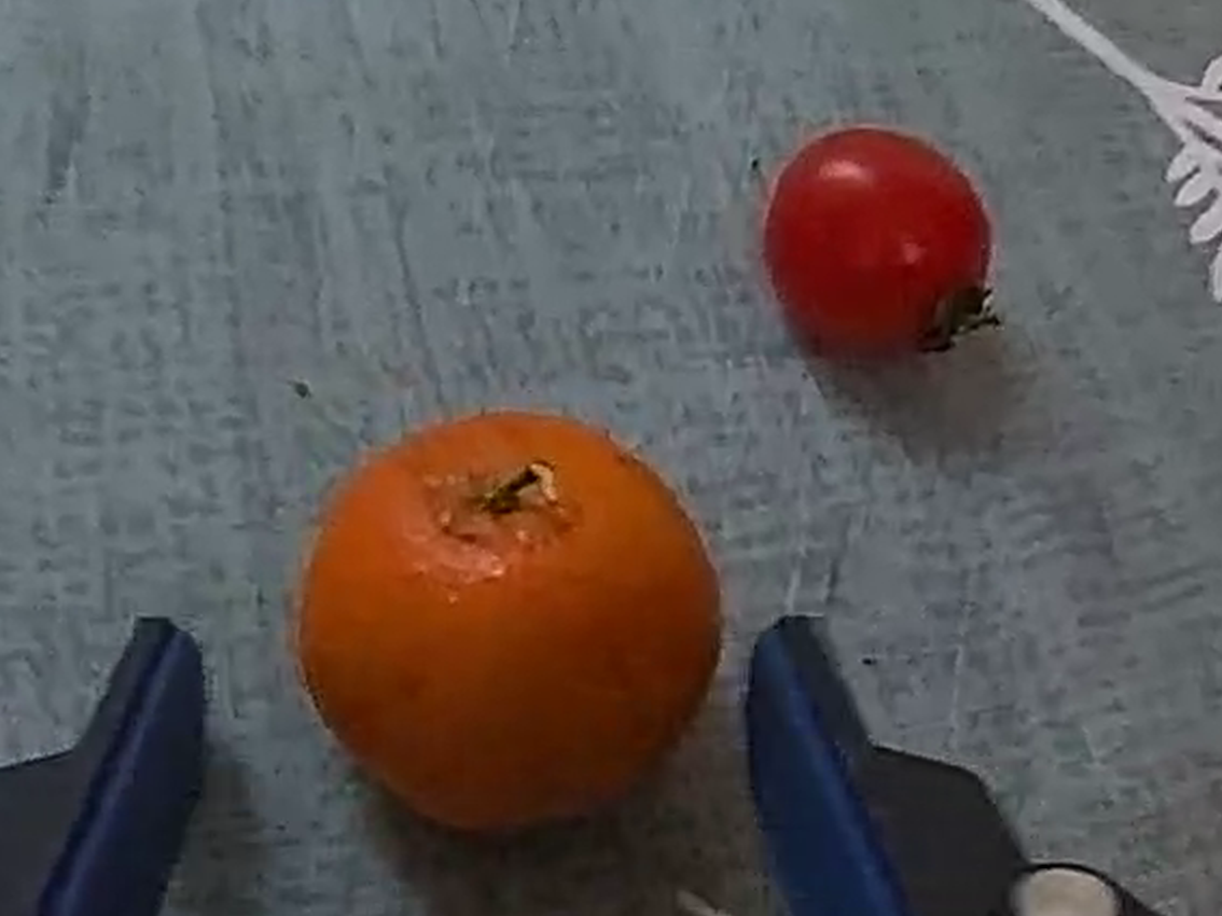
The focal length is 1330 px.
Approaching the orange near (507, 595) to sweep it over to the small red tomato near (880, 236): come at it from the left or right, in camera terms?
left

Sliding the small red tomato near (880, 236) toward the orange near (507, 595)? Push it left or right, as the camera sees it?
left

